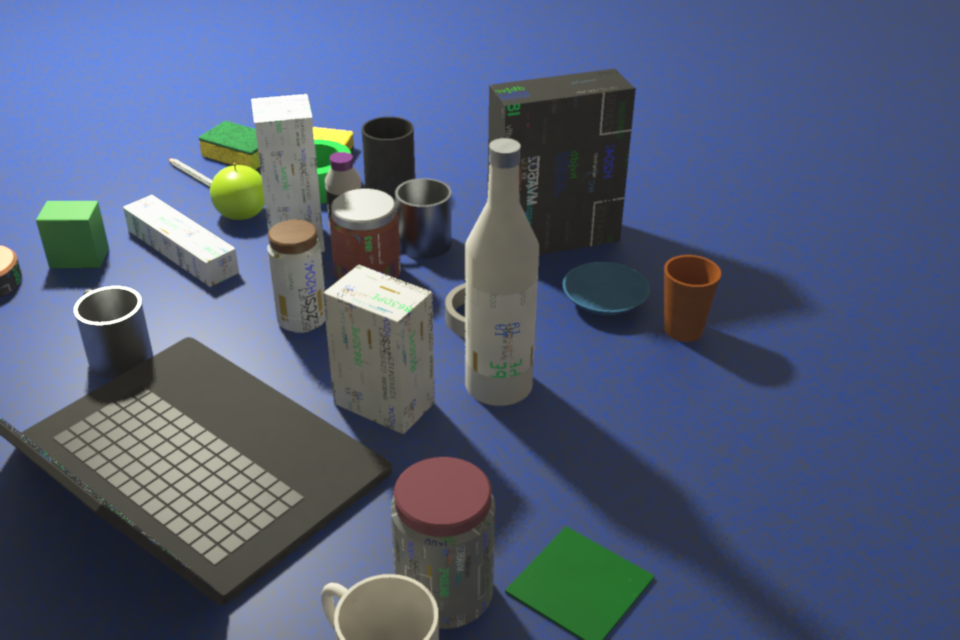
Where along the depth axis is the pencil seen at (191, 172), counting from the camera? (Unit: m) No need to be exact.
Answer:
1.6 m.
What is the depth value of the tile seen at (580, 585)? (Unit: m) No need to be exact.
Answer:
1.0 m.
Let me know the depth of point (609, 309). (Unit: m) No need to be exact.
Answer:
1.3 m.
From the camera, how far is point (245, 364)? (Unit: m) No need to be exact.
Answer:
1.2 m.
Which is the closer of the two, the bowl seen at (606, 288) or point (478, 302)?
Answer:
Point (478, 302).
depth from camera for point (314, 65)
(Unit: m) No need to be exact.
Answer:
1.9 m.
